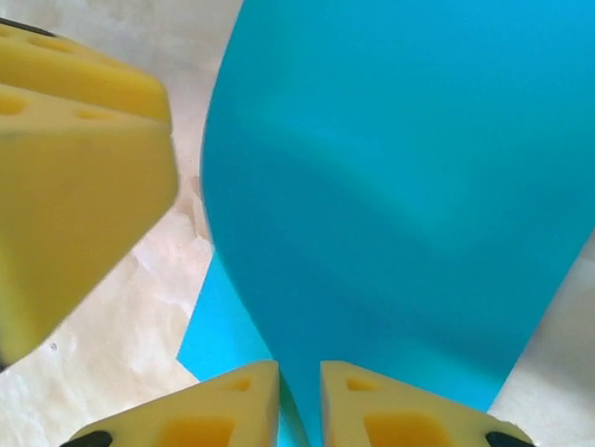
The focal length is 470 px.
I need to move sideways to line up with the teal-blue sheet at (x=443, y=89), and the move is 0.035 meters to the right.
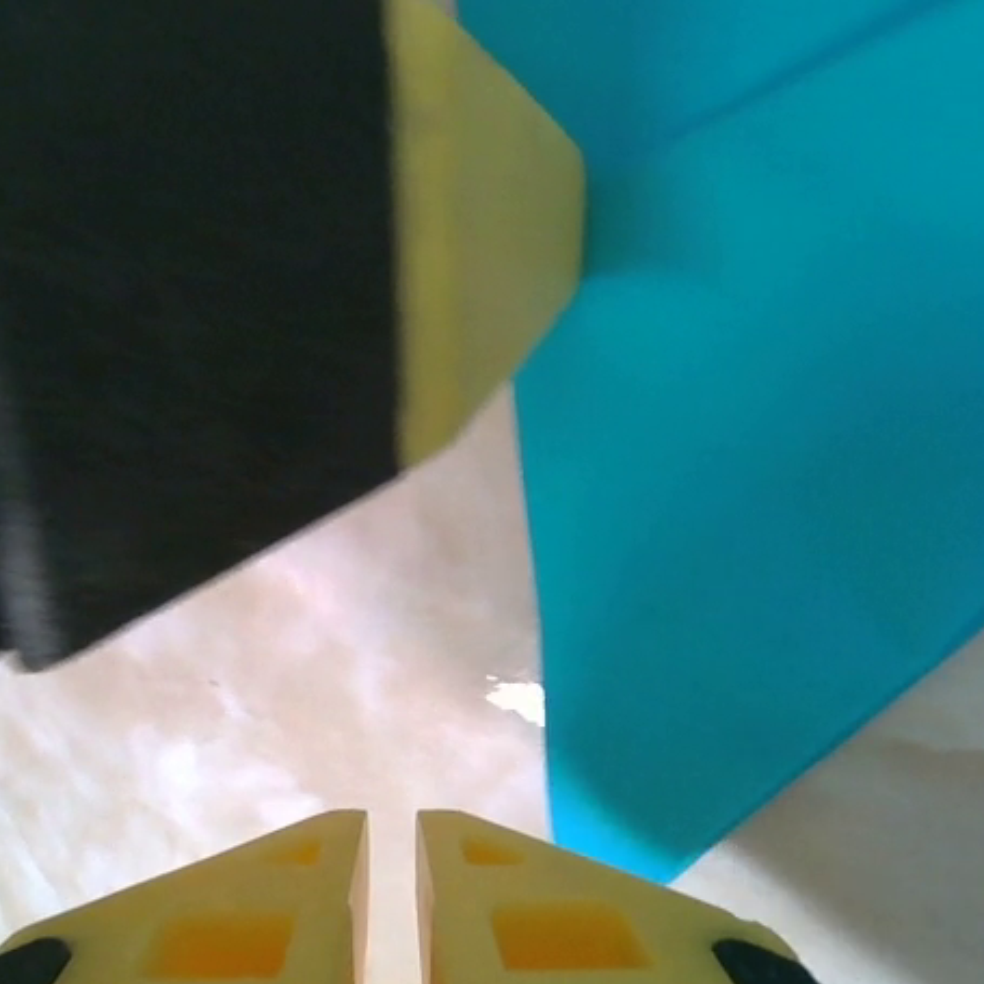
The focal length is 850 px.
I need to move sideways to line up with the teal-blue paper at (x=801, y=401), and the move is 0.041 meters to the right.
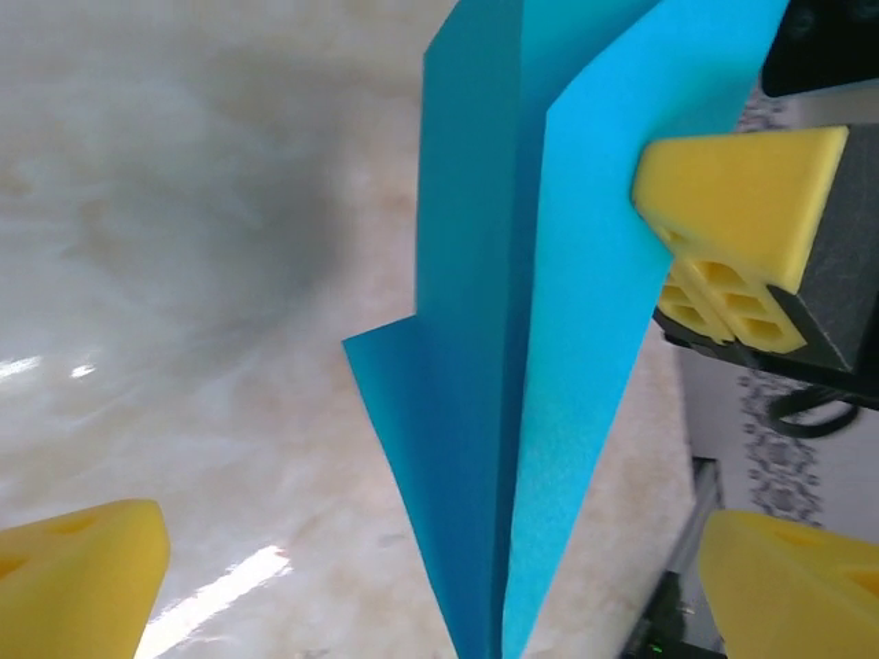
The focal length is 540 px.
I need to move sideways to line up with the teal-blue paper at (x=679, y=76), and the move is 0.046 meters to the right.
